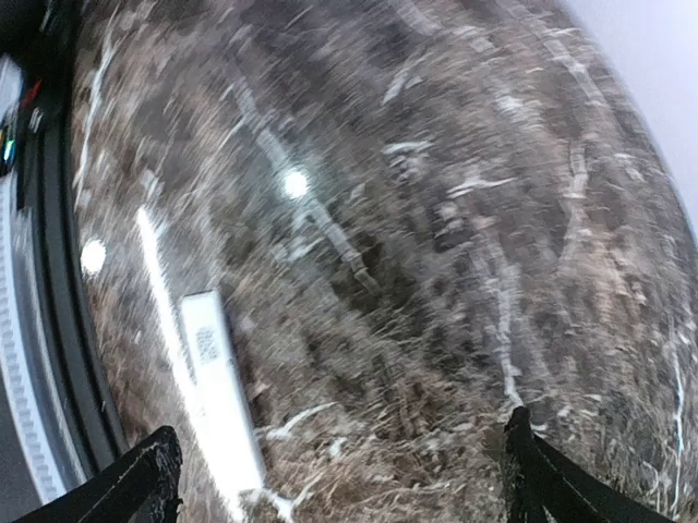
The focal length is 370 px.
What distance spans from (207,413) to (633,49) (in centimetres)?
68.9

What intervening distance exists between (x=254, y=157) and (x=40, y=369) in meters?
0.279

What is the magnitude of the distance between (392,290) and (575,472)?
241mm

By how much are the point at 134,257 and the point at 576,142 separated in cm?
47.4

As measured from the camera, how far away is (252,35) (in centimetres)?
34.7

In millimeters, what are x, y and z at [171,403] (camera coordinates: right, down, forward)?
(-135, 114, 266)

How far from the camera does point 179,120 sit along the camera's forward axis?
318 millimetres

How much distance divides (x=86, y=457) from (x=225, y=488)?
130mm

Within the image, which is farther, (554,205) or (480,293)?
(554,205)

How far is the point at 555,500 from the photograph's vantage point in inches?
2.45

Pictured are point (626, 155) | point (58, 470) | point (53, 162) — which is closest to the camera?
point (58, 470)

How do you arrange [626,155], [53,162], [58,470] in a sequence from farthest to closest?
[626,155]
[53,162]
[58,470]

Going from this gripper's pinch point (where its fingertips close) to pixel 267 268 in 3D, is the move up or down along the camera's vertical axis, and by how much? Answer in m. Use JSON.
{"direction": "up", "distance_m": 0.047}

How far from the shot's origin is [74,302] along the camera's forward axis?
0.274 meters

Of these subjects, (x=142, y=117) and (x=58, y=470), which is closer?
(x=58, y=470)

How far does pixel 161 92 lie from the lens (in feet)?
1.061

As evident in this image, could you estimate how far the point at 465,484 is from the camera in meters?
0.271

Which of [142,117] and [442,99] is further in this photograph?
[442,99]

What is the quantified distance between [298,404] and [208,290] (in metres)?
0.115

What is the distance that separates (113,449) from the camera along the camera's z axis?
25.1cm

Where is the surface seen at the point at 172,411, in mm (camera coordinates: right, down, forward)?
(-134, 120, 265)

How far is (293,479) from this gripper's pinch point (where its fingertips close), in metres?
0.211

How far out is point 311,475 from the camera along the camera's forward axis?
0.265m

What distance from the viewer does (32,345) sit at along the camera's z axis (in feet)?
0.843

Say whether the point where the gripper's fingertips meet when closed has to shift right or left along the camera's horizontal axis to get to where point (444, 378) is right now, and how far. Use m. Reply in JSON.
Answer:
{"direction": "right", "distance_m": 0.087}

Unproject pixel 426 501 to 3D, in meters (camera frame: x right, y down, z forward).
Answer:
(0.075, 0.203, 0.266)

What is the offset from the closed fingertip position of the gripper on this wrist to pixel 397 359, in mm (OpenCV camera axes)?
(47, 26, 197)
